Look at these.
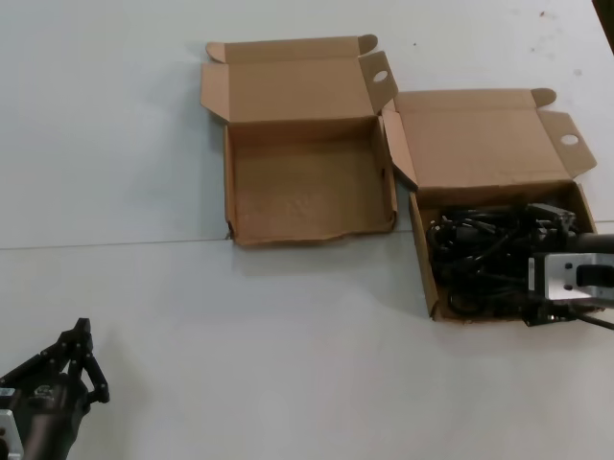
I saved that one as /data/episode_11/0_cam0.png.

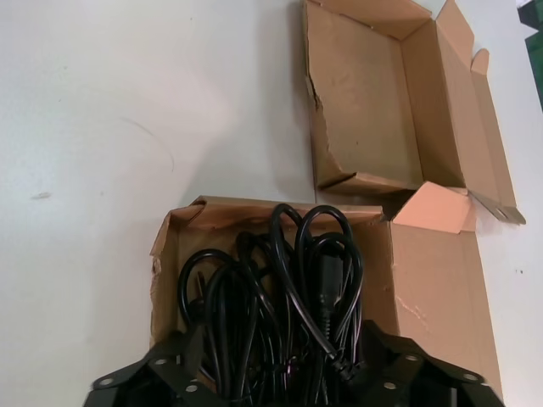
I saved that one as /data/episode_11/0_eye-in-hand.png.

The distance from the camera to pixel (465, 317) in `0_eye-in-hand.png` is thirty-seven centimetres.
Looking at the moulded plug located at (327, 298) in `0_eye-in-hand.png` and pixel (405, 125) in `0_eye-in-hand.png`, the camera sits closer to the moulded plug located at (327, 298) in `0_eye-in-hand.png`.
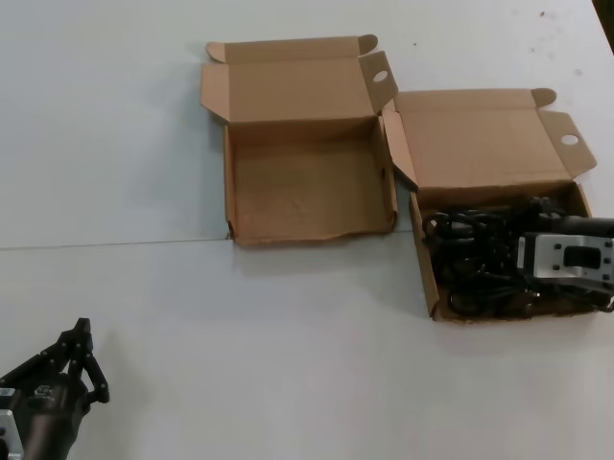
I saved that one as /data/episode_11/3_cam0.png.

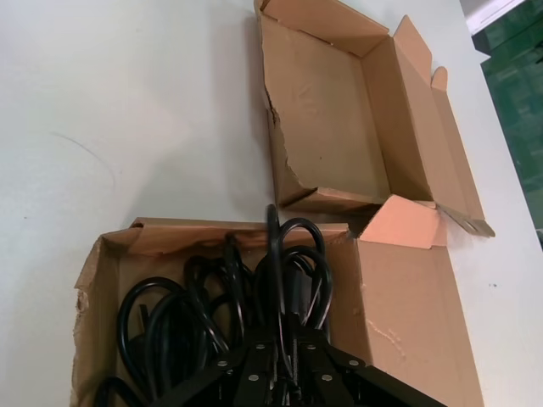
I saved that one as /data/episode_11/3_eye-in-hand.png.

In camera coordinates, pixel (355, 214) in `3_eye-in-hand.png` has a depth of thirty-four centimetres.
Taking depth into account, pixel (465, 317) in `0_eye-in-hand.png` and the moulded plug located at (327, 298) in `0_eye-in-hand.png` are twenty-four centimetres apart.
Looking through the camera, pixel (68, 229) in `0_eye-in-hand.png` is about twenty-three centimetres away.
